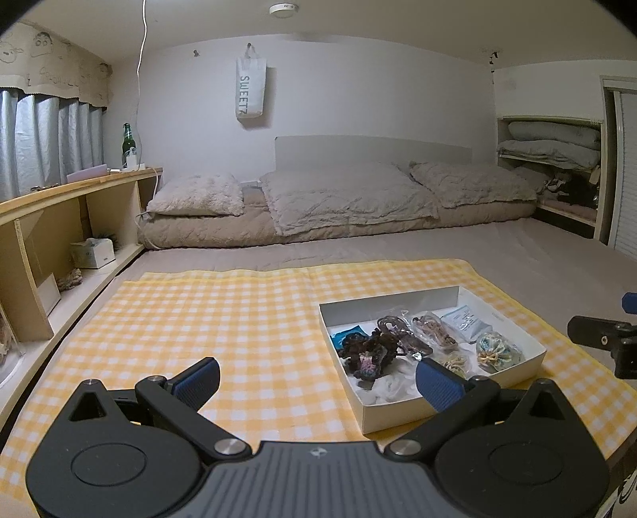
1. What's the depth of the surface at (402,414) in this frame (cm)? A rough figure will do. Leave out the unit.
32
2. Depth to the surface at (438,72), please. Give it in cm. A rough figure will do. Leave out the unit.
127
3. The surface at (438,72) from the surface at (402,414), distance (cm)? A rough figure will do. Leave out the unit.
180
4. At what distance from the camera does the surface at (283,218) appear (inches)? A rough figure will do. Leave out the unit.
43
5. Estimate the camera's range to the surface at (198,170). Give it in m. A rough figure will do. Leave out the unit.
1.29
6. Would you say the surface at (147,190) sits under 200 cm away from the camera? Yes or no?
Yes.
